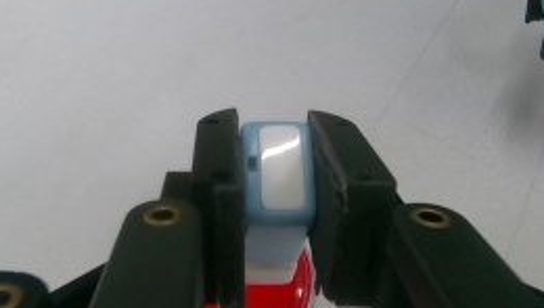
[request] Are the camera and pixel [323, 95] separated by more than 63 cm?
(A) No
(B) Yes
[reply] (A) No
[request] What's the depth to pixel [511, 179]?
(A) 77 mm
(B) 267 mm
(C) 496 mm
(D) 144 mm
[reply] (B) 267 mm
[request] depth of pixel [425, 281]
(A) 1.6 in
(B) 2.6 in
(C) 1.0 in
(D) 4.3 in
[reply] (B) 2.6 in
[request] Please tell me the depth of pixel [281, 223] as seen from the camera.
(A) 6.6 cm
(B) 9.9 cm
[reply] (B) 9.9 cm
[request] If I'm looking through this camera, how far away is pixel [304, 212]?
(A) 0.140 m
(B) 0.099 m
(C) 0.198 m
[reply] (B) 0.099 m
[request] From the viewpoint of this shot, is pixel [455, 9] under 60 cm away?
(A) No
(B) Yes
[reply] (B) Yes
